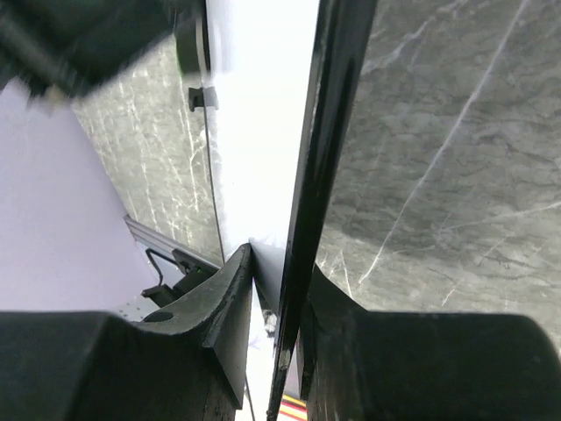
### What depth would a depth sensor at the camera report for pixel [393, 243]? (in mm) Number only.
338

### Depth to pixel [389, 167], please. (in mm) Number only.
291

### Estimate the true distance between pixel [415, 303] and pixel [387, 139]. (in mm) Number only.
188

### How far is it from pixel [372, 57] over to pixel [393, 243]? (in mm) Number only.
174

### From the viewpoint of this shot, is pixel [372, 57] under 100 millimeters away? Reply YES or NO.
NO

